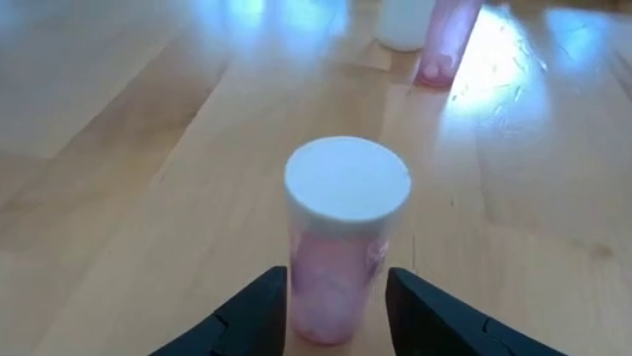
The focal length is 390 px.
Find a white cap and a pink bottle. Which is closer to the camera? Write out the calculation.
White cap: pixel (346, 176), depth ≈ 8.5 cm
Pink bottle: pixel (453, 17), depth ≈ 20.0 cm
Comparison: 8.5 < 20.0
Closer: white cap
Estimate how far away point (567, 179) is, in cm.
17.7
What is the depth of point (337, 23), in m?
0.280
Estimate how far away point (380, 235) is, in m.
0.084
